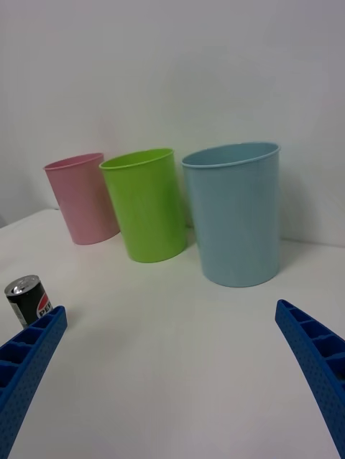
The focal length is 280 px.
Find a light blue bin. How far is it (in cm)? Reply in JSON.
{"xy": [233, 203], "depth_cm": 42.4}
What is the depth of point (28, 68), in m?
0.883
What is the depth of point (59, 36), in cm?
75.1
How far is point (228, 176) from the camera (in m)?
0.405
